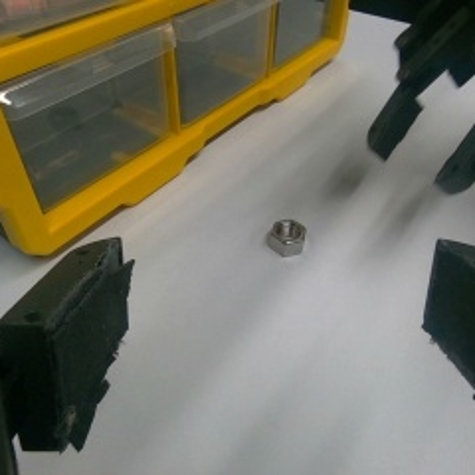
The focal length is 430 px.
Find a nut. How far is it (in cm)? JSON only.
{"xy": [287, 234], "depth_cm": 27.3}
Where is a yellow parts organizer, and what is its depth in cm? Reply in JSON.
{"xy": [74, 109], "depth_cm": 23.8}
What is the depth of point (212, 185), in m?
0.317
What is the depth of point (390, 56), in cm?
48.2
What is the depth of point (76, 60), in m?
0.216
